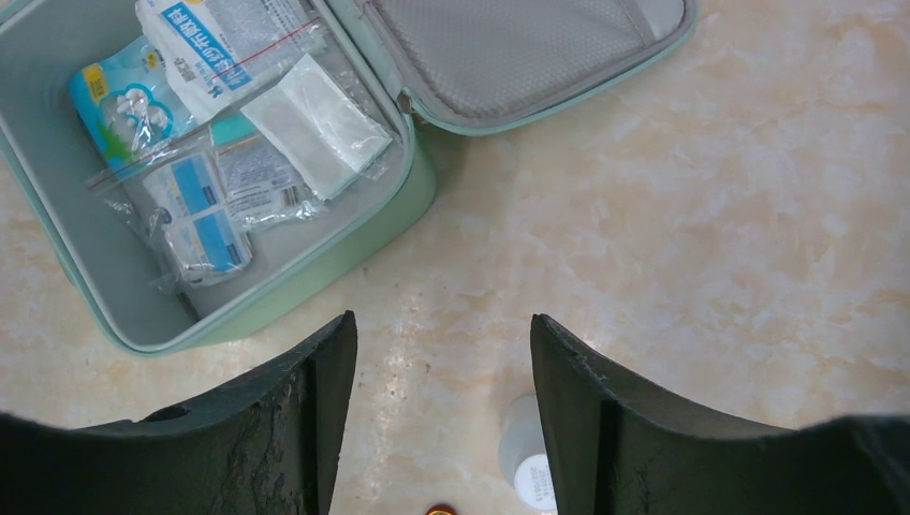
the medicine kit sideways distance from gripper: 17.1cm to the left.
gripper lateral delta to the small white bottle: 3.7cm to the right.
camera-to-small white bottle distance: 22.8cm.
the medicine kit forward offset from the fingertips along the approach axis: 19.9cm.
